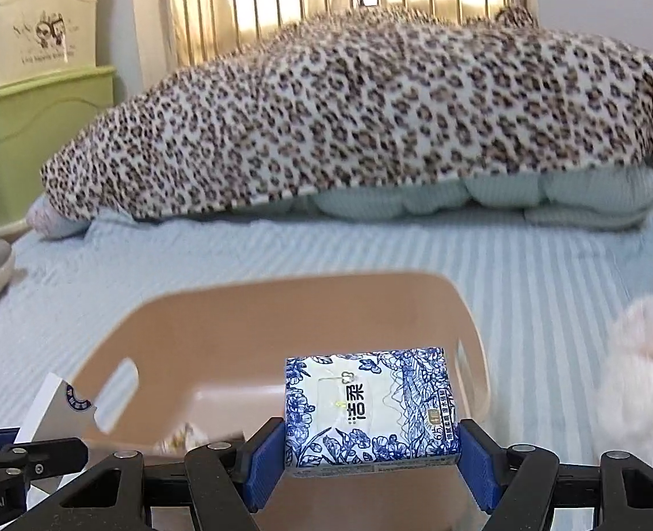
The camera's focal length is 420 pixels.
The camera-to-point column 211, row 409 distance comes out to forty centimetres.
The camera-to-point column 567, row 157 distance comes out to sixty centimetres.
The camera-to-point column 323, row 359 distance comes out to fourteen centimetres.
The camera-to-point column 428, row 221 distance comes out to seventy-six centimetres.
